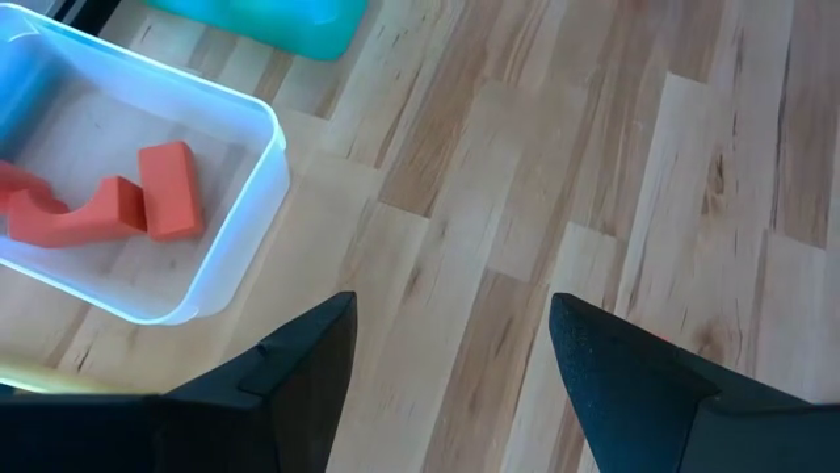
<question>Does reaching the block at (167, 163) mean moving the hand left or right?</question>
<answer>It's left for the block at (167, 163).</answer>
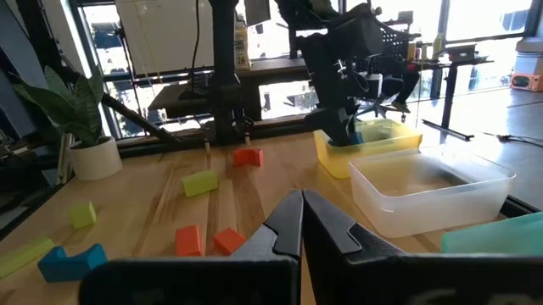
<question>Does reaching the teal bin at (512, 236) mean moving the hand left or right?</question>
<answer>It's right for the teal bin at (512, 236).</answer>
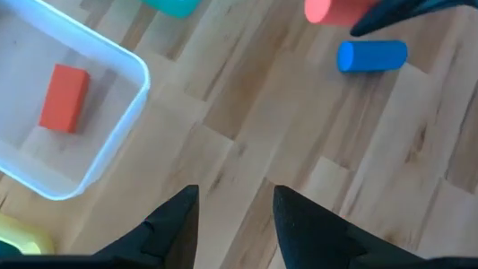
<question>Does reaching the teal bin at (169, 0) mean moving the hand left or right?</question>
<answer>It's left for the teal bin at (169, 0).</answer>
